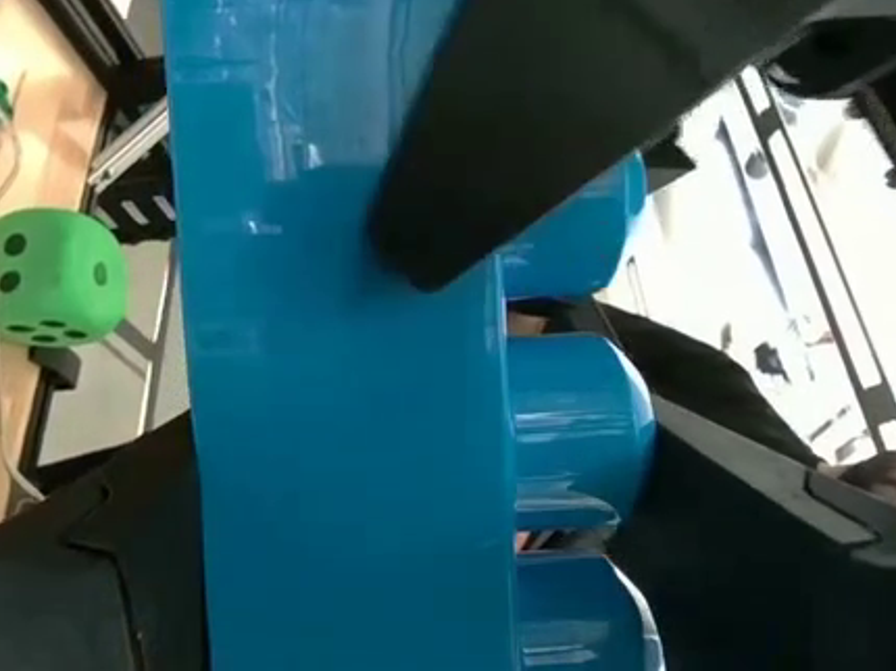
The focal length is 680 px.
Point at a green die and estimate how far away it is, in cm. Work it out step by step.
Pixel: (59, 276)
Endpoints: (46, 209), (46, 344)
Apparent size = 344 − 209 = 135 px
Actual size ≈ 9.7 cm
Distance from the camera = focal length × actual size / apparent size = 680 × 9.7 / 135 = 48.9 cm
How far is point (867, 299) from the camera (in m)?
2.44
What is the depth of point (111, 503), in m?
0.07
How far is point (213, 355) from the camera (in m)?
0.08
